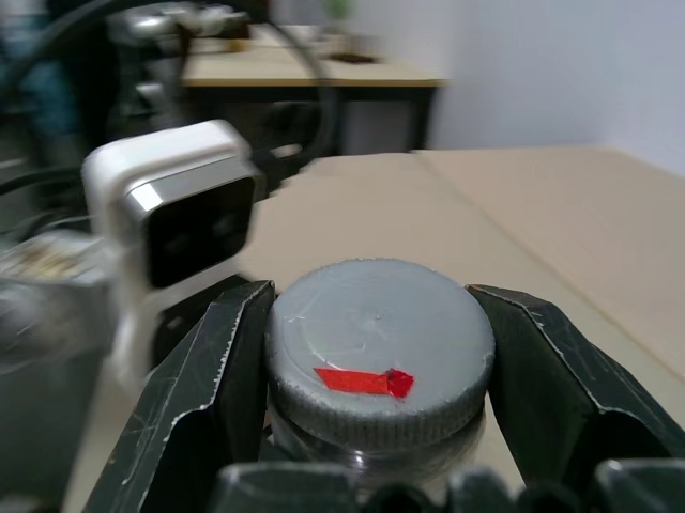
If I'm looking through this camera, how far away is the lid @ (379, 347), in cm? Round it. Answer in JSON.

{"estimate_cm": 8}

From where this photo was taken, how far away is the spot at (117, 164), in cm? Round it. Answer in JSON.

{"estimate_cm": 12}

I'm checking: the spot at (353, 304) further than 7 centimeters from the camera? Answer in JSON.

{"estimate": true}

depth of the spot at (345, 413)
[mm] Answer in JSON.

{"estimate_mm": 69}

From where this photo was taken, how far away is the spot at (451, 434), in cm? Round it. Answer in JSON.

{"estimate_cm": 7}

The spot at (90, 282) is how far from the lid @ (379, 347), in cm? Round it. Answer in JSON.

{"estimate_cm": 16}

